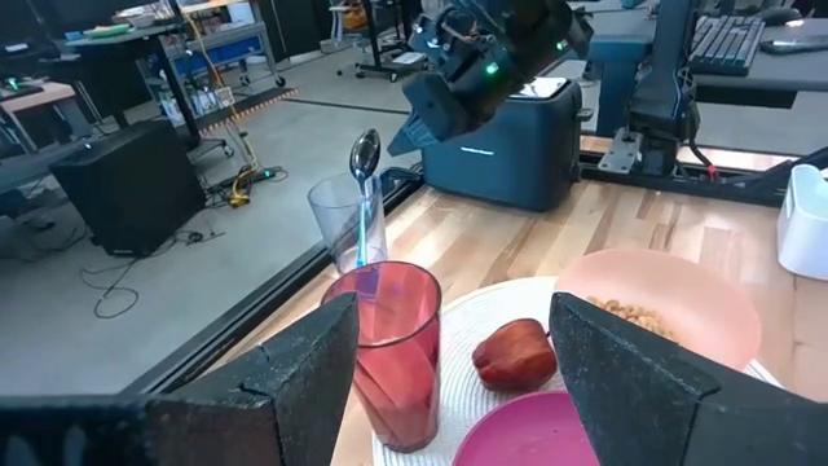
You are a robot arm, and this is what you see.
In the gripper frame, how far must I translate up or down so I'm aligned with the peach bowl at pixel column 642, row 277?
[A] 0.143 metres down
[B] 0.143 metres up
A
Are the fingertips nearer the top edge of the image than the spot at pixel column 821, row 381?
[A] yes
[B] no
A
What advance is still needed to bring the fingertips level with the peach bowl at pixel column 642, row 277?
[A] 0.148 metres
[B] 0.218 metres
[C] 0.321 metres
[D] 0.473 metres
C
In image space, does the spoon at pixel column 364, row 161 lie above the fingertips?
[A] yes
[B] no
A
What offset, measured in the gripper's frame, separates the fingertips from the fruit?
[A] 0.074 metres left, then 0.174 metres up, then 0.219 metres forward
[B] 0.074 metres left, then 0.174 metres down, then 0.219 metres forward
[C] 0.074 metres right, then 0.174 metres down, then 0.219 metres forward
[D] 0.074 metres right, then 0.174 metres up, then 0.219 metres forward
C
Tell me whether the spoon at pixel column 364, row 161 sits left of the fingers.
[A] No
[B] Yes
B
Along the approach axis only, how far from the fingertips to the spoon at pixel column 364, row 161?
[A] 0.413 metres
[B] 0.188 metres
A
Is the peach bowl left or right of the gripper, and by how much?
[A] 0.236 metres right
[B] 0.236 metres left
A
